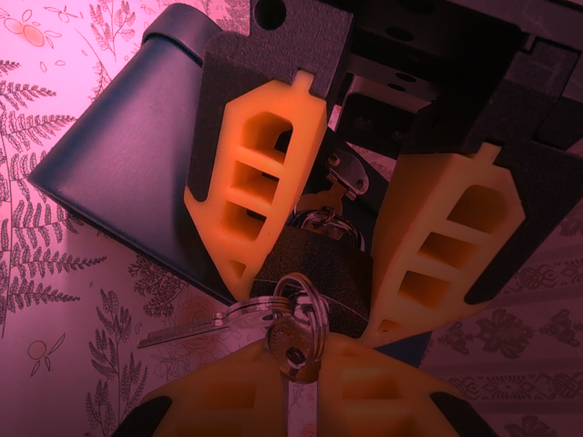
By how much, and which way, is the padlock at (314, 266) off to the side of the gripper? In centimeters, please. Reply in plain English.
Compared with the fingertips, the padlock at (314, 266) sits off to the side by 0.4 centimetres to the right.
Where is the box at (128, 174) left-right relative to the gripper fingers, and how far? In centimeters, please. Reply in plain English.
Relative to the jaws, the side-to-side position of the box at (128, 174) is 4.9 centimetres to the left.
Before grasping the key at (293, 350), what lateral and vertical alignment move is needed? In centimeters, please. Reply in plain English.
For the TCP to aim directly at the key at (293, 350), the required in-plane correction is 0.1 centimetres to the left and 1.2 centimetres up.
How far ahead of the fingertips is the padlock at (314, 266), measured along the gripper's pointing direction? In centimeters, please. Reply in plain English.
The gripper's remaining advance to be level with the padlock at (314, 266) is 1.0 centimetres.
